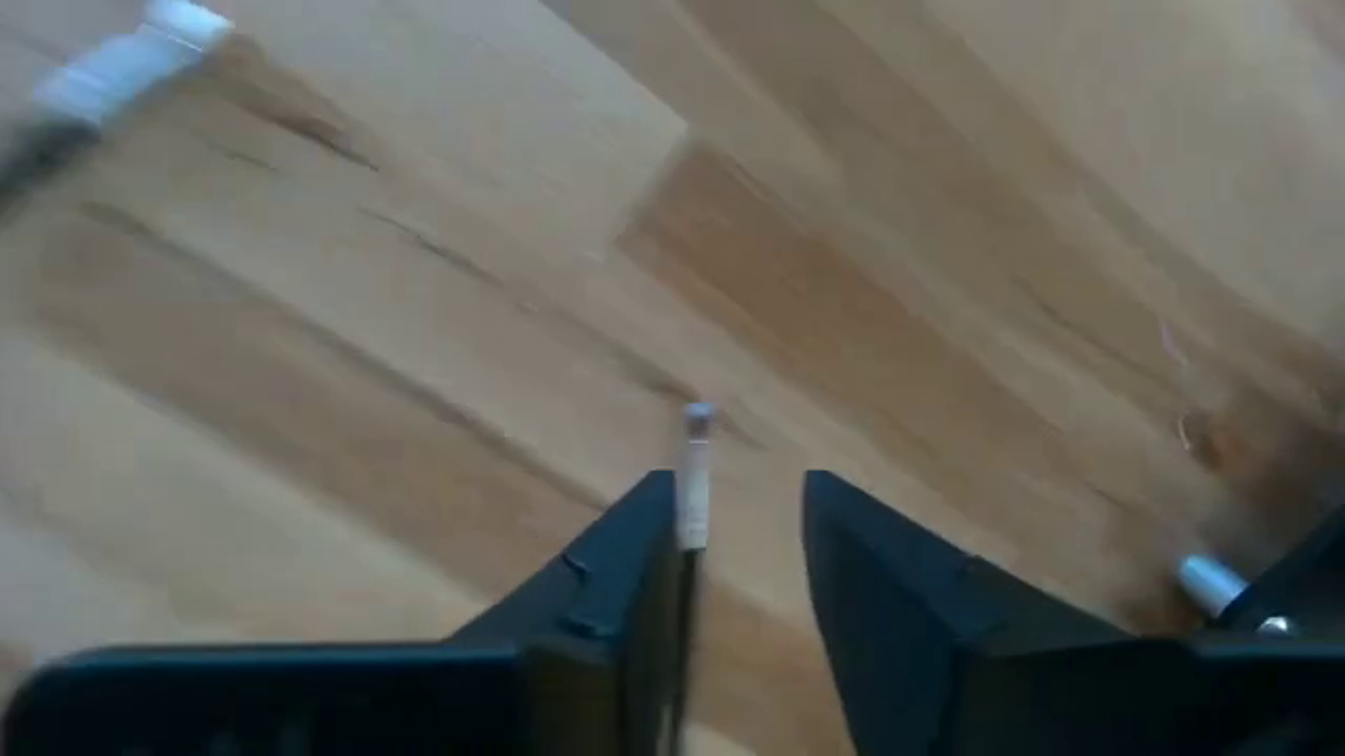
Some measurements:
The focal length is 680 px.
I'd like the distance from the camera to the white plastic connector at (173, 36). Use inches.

5.6 inches

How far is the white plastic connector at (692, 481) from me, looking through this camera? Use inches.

7.0 inches

